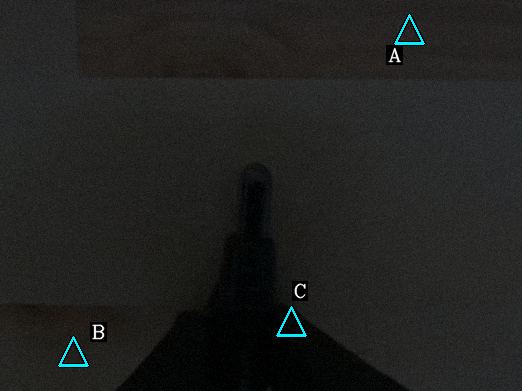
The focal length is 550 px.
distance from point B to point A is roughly 8.6 centimeters
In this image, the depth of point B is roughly 10.4 centimeters.
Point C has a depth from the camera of 10.0 centimeters.
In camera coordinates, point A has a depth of 10.0 centimeters.
